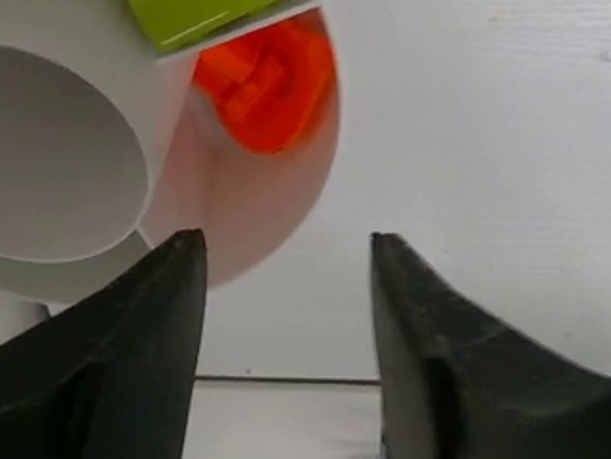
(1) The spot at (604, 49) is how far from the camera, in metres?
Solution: 0.265 metres
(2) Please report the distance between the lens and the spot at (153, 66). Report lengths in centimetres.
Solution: 16.6 centimetres
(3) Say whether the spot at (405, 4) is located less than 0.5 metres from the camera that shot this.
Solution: yep
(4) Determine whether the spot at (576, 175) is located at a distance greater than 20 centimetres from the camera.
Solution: yep
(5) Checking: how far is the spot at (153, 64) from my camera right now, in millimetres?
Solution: 166 millimetres
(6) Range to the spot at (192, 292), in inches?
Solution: 5.2 inches
